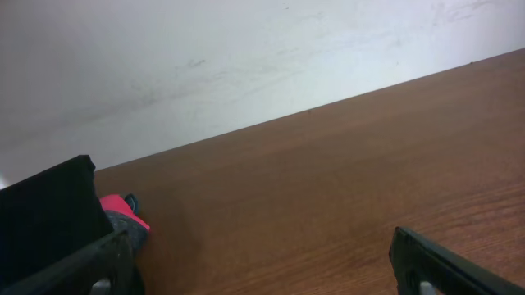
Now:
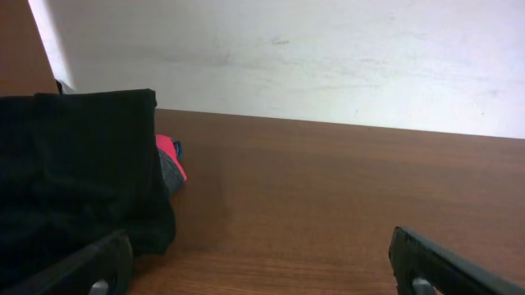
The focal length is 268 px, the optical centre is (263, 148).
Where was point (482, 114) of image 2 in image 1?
[398, 63]
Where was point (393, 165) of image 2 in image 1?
[339, 138]
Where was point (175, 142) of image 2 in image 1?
[128, 197]
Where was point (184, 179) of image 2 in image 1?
[148, 229]
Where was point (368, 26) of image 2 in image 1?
[270, 22]
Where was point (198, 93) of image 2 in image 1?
[137, 139]
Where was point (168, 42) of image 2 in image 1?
[87, 101]
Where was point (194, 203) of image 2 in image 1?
[163, 249]
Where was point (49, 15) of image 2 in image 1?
out of view
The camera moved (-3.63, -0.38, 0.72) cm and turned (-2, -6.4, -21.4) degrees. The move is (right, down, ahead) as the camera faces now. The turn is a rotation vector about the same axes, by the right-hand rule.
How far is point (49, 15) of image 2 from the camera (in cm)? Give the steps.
Match in image 1: out of view, so can't triangulate
Depth by eye: about 57.2 cm
